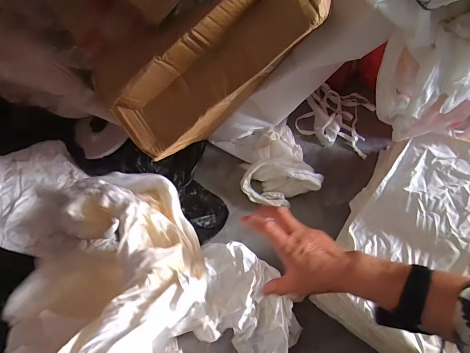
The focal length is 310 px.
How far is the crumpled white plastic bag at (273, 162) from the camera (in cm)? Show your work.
Edges: (210, 140), (321, 186)
Physical size: about 26.8 cm
Size in pixels = sqrt((321 - 210)^2 + (186 - 140)^2) = 120 px
Depth = focal length * physical size / size in pixels = 310 * 26.8 / 120 = 69.2 cm
